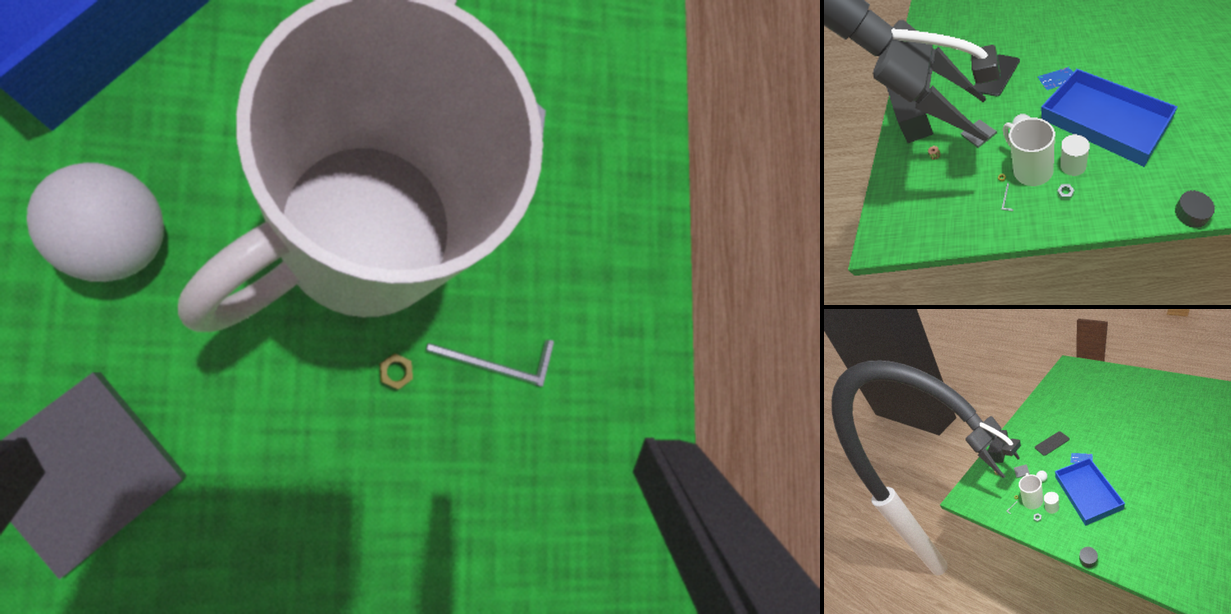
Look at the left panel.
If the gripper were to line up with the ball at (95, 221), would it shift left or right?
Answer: Left!
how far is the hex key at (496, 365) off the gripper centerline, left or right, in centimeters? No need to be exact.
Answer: Something like 5 cm right.
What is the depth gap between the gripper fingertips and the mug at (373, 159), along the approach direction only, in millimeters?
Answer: 169 mm along the approach axis.
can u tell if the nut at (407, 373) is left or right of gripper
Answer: Should be right.
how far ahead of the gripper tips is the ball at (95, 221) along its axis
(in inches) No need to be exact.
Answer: 4 in from the fingertips.
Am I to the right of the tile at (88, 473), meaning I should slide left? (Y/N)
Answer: Y
